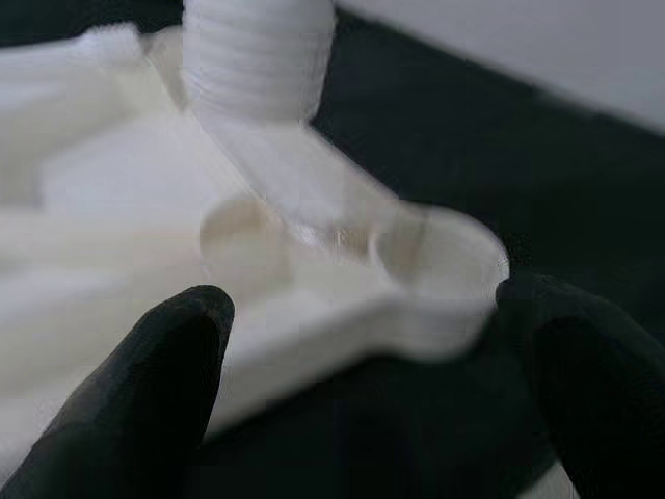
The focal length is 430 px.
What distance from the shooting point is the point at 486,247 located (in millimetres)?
166

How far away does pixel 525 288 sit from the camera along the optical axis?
9.0cm

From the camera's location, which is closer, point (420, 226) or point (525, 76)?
point (420, 226)

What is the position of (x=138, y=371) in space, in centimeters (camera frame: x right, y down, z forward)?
(-3.0, 1.9, 6.6)

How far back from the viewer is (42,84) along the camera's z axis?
0.27 meters

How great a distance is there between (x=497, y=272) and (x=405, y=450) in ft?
0.24

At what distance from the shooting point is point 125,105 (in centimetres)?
29.2

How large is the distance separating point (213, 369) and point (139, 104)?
0.27m

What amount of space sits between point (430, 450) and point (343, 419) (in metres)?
0.03

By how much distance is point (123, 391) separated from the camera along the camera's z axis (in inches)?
2.46

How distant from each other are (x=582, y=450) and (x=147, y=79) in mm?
338

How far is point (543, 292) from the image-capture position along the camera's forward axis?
8.4 centimetres

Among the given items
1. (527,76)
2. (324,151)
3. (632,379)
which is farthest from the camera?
(527,76)

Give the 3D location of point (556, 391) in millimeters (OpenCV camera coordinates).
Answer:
(40, 25, 76)

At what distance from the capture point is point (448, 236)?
168 mm

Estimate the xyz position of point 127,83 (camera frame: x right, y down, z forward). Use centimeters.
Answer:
(-14.8, -11.8, 30.0)

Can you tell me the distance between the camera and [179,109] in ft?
0.96

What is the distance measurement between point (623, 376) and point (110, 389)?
0.253 feet

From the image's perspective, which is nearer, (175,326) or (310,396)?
(175,326)

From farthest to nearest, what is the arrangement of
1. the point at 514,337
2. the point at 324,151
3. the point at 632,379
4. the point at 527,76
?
the point at 527,76, the point at 324,151, the point at 514,337, the point at 632,379

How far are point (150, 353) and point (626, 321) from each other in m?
0.08

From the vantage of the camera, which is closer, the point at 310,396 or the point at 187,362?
the point at 187,362

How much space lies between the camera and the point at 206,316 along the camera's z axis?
0.279ft
